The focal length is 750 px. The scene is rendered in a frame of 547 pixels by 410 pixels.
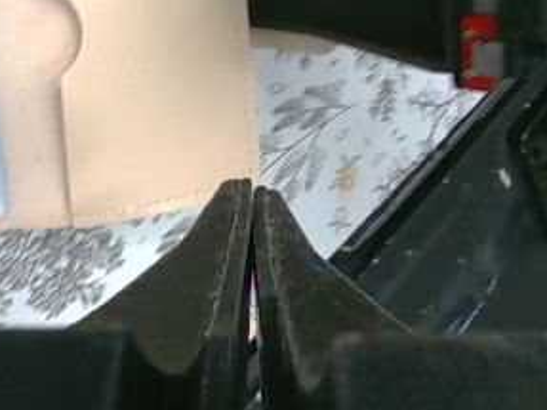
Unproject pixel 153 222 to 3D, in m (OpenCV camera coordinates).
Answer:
(-0.037, 0.005, 0.235)

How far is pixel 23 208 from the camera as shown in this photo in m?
0.204

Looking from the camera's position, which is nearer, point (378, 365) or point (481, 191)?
point (378, 365)

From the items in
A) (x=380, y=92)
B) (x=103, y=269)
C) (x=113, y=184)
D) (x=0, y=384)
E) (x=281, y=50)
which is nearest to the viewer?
(x=0, y=384)

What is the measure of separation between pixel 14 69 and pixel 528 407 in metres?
0.187

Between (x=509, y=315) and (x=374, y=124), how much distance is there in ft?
0.448

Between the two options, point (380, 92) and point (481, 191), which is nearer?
point (380, 92)

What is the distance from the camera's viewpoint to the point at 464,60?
17.4 cm

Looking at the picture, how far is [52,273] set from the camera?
0.216 m

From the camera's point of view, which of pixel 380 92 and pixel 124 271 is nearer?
pixel 124 271

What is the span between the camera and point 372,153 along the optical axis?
11.67 inches

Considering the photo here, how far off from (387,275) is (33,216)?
0.533 feet

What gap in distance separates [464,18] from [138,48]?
87 mm

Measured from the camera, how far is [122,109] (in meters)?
0.202

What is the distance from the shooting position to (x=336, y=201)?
0.286 metres

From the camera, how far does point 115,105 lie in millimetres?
200

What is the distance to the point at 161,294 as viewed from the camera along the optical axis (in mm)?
91

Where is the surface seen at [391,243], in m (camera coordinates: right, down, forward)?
(0.049, 0.015, 0.318)

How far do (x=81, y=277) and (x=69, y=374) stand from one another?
19.4cm

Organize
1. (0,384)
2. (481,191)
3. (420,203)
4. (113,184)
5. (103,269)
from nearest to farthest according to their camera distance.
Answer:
(0,384), (113,184), (103,269), (420,203), (481,191)

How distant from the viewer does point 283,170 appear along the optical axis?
267mm

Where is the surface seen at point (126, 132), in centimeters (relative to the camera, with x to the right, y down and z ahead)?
(-4.0, -2.0, 20.3)

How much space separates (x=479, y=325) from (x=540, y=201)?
0.070 meters
